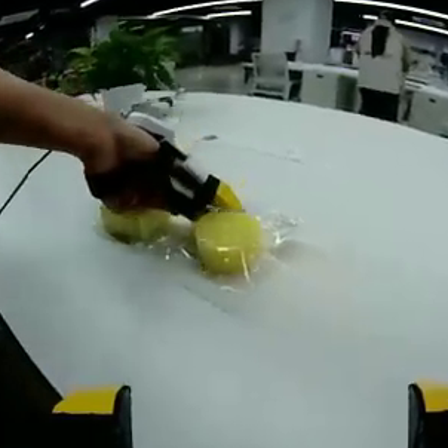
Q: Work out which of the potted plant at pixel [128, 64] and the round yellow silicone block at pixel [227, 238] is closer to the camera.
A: The round yellow silicone block.
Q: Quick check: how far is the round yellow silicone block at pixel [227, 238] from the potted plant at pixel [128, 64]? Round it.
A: 0.83 meters.
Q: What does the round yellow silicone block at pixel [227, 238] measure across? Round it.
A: 0.07 meters.
